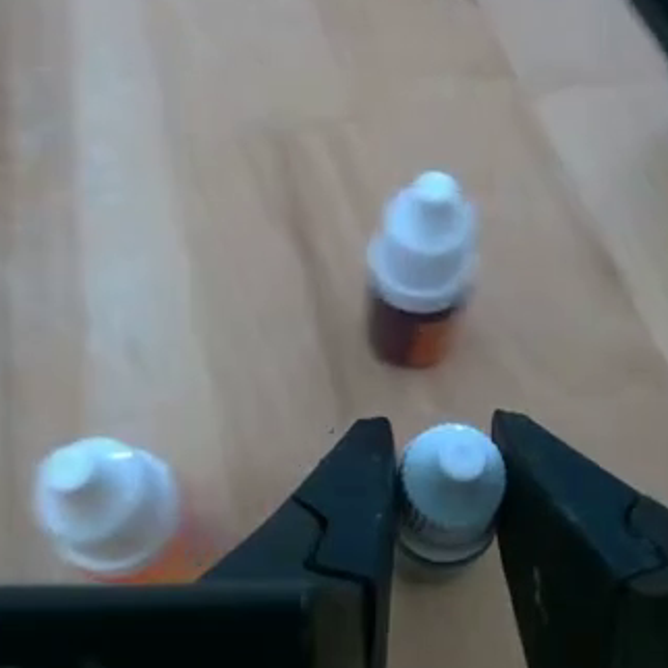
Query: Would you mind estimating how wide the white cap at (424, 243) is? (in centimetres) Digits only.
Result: 1.8
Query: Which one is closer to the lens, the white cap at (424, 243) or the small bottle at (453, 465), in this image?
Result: small bottle
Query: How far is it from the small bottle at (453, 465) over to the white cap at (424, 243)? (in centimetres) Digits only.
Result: 3.9
